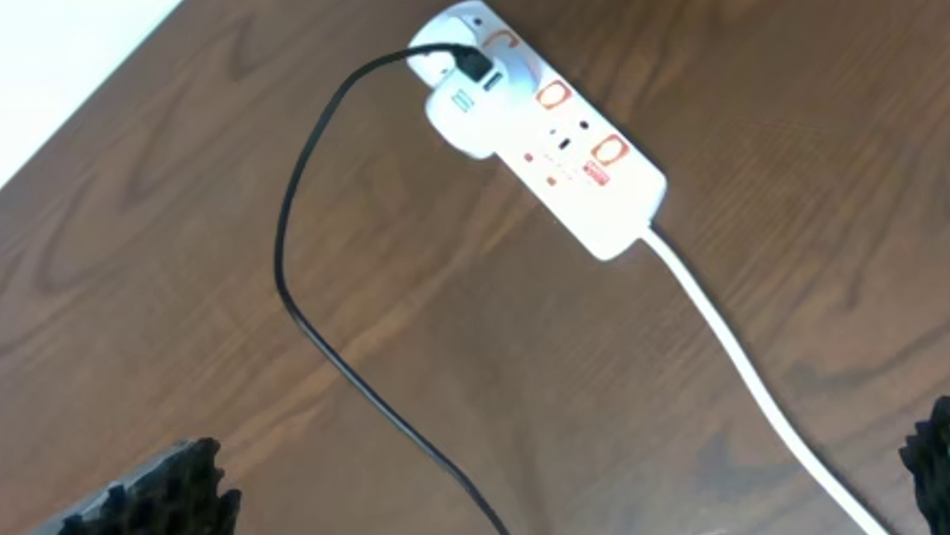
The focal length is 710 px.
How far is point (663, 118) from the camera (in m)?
0.453
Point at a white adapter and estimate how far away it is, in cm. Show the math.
Position in the image: (513, 113)
Edges: (505, 161), (573, 88)
Apparent size = sqrt((573 - 505)**2 + (161 - 88)**2) = 100 px
Physical size ~ 6.4 cm
Distance from the camera = focal length * physical size / apparent size = 710 * 6.4 / 100 = 45.4 cm
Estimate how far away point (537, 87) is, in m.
0.453
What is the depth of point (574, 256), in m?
0.453
